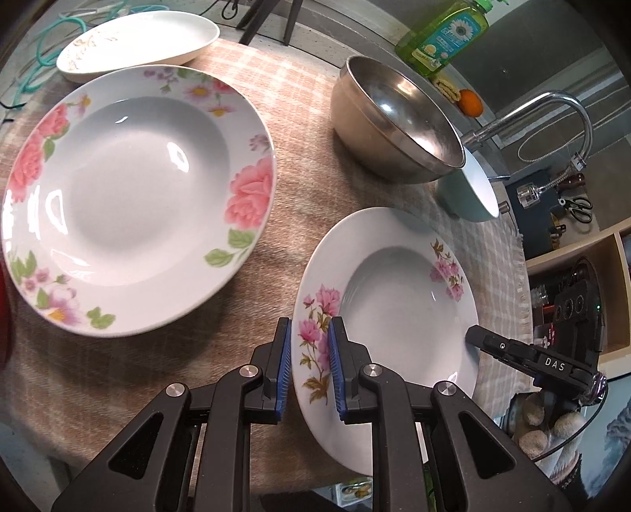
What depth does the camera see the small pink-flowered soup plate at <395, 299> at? 17.9 centimetres
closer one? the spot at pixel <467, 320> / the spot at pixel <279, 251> the spot at pixel <279, 251>
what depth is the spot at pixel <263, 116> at 18.0 centimetres
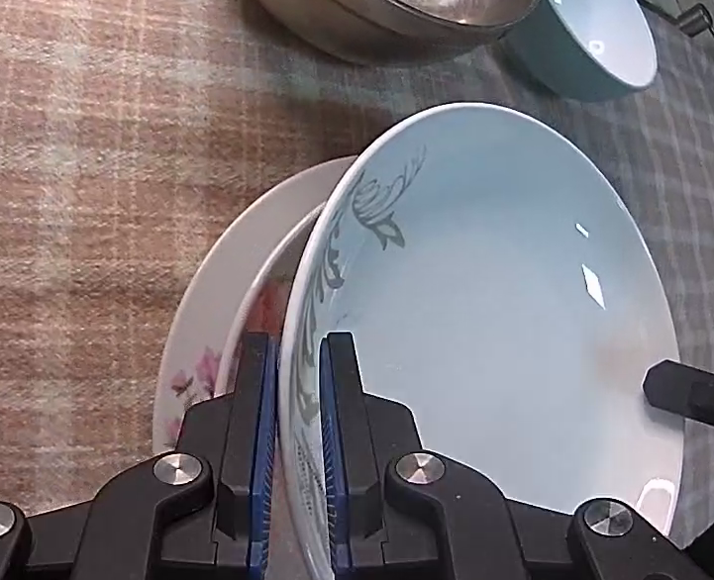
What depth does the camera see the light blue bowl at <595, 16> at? 32.6 centimetres
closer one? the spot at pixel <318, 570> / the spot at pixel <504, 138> the spot at pixel <318, 570>
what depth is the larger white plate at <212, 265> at 17.9 centimetres
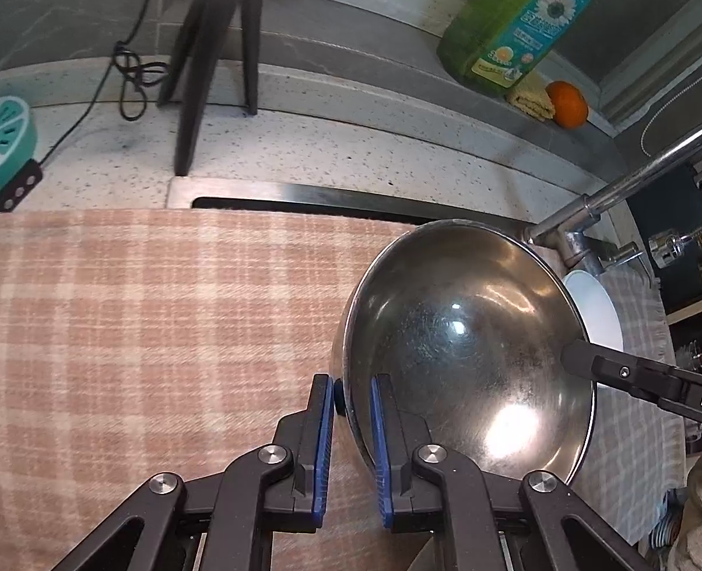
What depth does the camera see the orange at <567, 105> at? 38.5 centimetres
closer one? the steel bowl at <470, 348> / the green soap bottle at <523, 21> the steel bowl
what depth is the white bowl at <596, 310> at 29.4 centimetres
